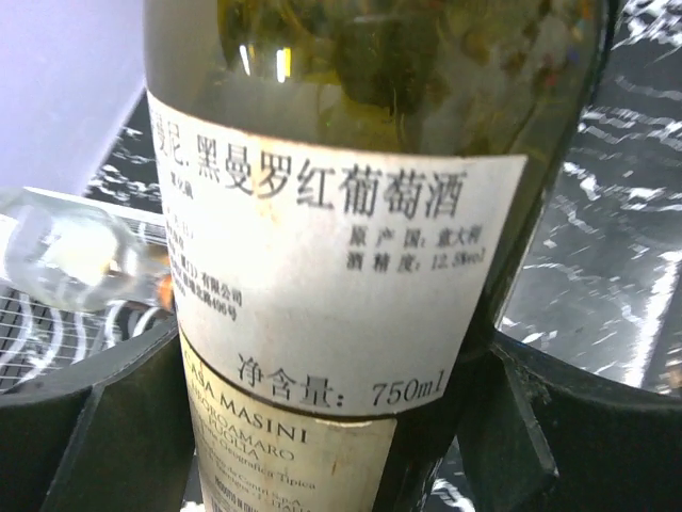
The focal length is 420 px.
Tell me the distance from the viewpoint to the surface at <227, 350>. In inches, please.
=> 2.8 inches
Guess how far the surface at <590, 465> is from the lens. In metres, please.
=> 0.063 metres
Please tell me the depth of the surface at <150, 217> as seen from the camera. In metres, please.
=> 0.349 metres
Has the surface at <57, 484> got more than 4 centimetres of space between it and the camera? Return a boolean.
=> True
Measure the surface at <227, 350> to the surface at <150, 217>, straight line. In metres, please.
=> 0.312 metres
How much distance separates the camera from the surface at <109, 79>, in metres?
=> 0.609 metres
